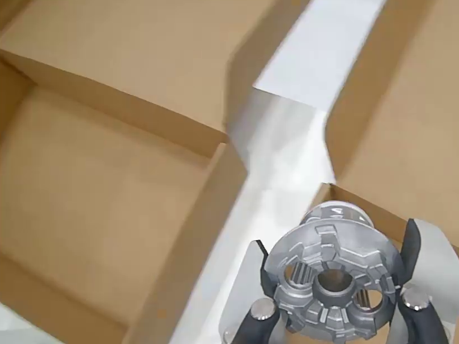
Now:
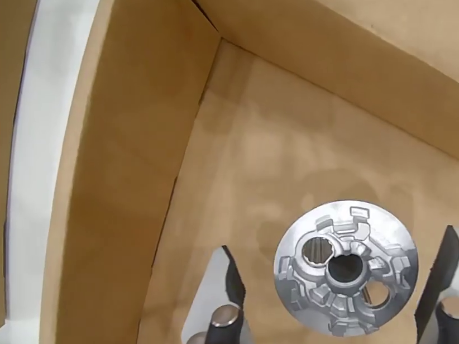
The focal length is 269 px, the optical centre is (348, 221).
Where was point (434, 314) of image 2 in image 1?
on the gripper
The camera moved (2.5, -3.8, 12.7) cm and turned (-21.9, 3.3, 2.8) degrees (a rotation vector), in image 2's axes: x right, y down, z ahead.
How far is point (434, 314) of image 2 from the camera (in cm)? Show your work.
Same point in image 1: it moves with the camera, so can't triangulate
Depth ~ 8.2 cm
